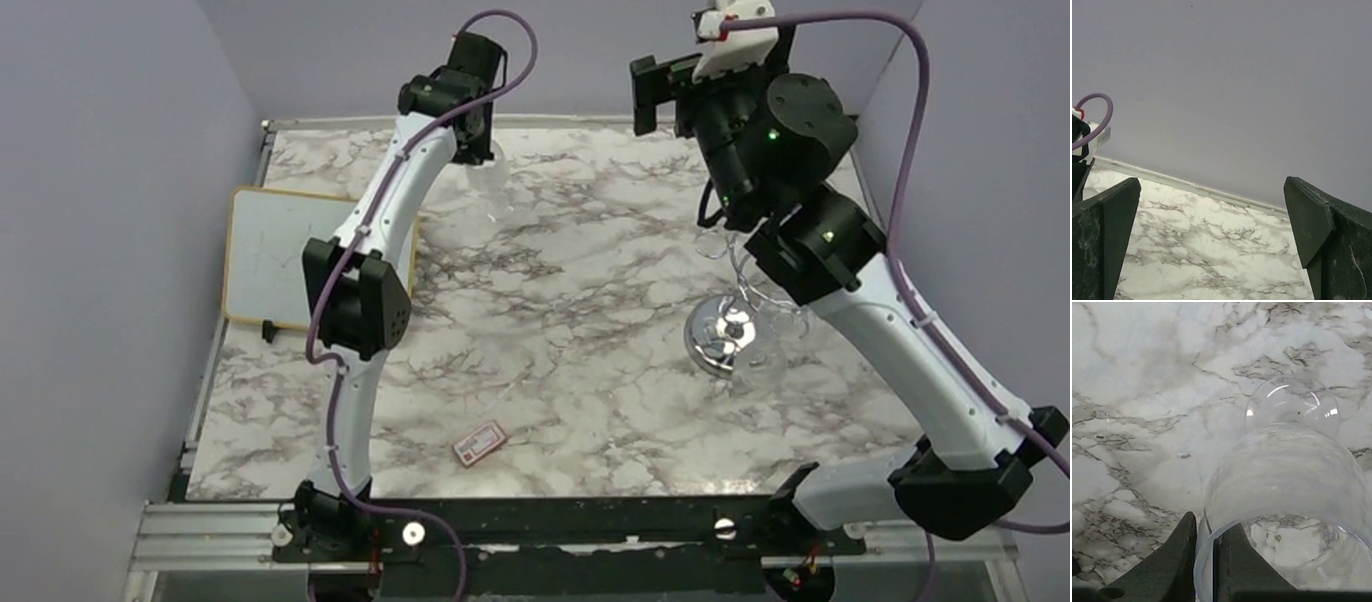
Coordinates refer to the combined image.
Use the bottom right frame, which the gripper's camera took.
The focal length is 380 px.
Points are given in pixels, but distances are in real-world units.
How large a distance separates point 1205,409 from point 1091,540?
0.15 meters

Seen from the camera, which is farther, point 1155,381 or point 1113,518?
point 1113,518

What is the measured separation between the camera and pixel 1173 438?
31.2 centimetres

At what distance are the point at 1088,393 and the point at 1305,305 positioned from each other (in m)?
0.18

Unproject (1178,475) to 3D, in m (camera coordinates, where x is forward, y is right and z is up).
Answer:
(0.316, -0.036, -0.020)

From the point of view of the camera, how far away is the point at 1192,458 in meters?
0.31

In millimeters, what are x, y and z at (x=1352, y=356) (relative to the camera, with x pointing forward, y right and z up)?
(290, 98, 72)

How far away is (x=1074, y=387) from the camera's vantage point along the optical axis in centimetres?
31.3

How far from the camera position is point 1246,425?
1.000ft

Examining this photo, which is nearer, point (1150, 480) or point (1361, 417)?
point (1361, 417)

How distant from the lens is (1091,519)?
0.33m

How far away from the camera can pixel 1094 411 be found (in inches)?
12.38

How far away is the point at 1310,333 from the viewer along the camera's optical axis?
29.0 cm

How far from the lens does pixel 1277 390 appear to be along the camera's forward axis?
29.8 centimetres

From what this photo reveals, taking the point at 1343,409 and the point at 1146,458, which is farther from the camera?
the point at 1146,458

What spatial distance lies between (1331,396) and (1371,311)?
68 mm
